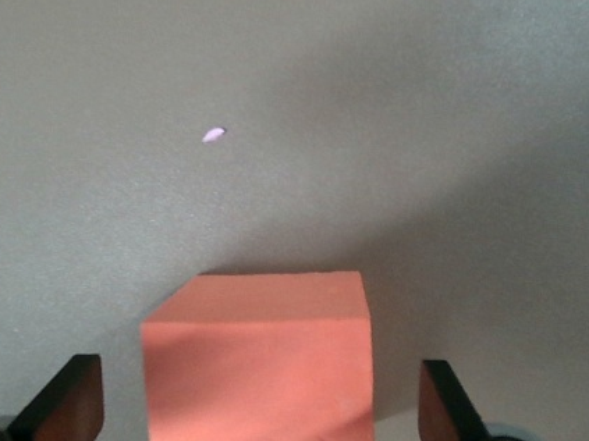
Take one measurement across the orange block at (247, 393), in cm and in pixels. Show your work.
True span: about 6.1 cm
Edges: (146, 398), (370, 389)
Apparent span = sqrt((370 - 146)^2 + (398 - 389)^2) = 224 px
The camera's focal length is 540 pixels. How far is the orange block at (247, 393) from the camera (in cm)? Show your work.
Depth = focal length * true span / apparent span = 540 * 6.1 / 224 = 14.7 cm
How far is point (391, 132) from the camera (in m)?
0.199
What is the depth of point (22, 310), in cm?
21.0
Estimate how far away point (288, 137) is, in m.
0.201
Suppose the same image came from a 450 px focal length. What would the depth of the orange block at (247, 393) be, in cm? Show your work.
Depth = focal length * true span / apparent span = 450 * 6.1 / 224 = 12.3 cm
